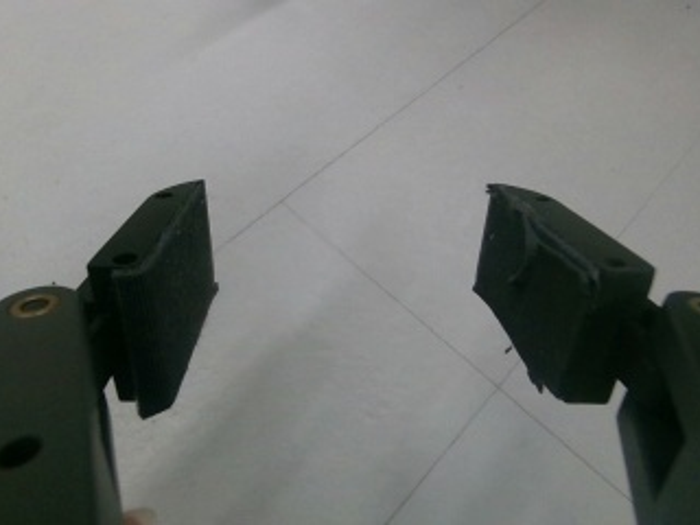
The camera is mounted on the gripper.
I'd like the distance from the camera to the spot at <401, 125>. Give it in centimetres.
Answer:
18.8 centimetres.
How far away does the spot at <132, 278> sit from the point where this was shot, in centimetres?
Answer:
7.2 centimetres.
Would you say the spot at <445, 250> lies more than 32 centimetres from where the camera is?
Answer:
No.
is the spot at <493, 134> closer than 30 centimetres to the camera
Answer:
Yes.
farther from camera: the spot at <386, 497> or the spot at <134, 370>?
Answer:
The spot at <386, 497>.
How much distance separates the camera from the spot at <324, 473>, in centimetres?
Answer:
12.5 centimetres.
